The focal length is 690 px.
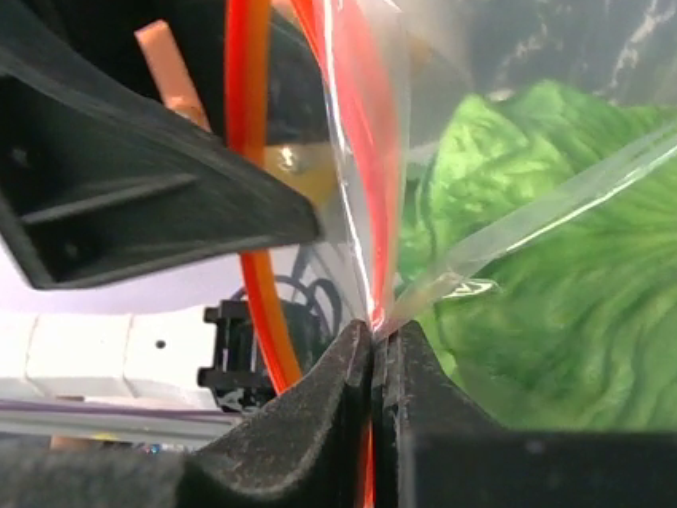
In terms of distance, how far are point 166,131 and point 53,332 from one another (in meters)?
0.36

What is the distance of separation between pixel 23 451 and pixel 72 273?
181 millimetres

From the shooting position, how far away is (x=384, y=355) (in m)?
0.13

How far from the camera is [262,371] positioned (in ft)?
1.59

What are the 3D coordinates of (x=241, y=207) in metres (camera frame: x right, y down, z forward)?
(-0.025, -0.012, 0.189)

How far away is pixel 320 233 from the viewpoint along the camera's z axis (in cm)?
17.9

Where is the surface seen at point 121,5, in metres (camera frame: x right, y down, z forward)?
(-0.070, -0.081, 0.232)

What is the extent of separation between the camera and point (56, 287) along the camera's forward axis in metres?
0.20

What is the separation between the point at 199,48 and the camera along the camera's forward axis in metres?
0.24

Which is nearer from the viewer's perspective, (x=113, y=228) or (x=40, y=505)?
(x=40, y=505)

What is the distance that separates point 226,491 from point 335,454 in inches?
1.87

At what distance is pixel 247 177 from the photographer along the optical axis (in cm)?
18.3

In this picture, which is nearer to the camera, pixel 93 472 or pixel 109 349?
pixel 93 472

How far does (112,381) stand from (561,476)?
488 millimetres

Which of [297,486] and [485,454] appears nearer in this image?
[485,454]

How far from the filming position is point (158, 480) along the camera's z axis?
3.6 cm

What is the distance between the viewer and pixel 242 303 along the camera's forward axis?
50.4cm

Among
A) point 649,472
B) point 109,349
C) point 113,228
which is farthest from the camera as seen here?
point 109,349

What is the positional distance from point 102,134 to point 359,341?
0.331 feet

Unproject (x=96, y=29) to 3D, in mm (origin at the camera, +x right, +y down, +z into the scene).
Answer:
(-74, -69, 222)

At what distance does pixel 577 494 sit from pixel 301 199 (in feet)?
0.51

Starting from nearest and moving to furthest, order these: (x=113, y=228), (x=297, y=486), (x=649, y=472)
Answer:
(x=649, y=472) < (x=297, y=486) < (x=113, y=228)

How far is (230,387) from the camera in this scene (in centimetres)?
47.5
